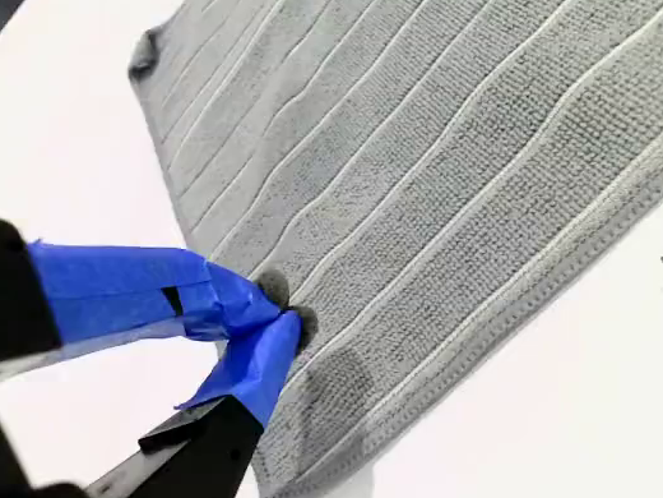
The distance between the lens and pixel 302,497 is 0.153 m.
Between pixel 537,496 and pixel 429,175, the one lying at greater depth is pixel 429,175.
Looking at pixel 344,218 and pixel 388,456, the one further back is pixel 344,218.
